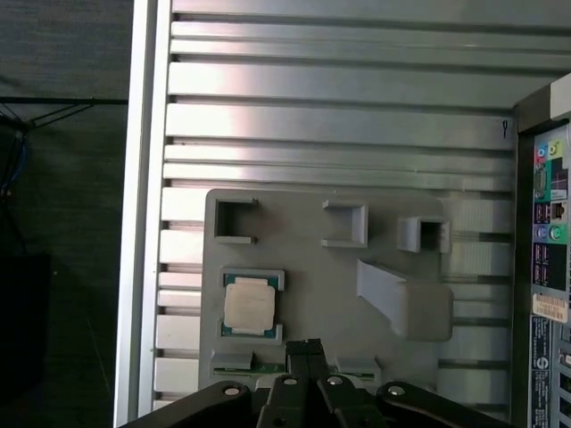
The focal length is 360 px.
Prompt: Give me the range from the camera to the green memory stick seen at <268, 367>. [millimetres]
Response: approx. 311 mm

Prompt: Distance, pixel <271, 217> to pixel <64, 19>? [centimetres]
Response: approx. 135.6 cm

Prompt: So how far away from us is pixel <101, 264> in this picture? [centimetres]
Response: approx. 117.5 cm

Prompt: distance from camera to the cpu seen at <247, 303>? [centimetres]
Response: approx. 30.7 cm

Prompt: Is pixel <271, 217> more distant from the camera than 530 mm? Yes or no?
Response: no

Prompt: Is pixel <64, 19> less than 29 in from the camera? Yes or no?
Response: no

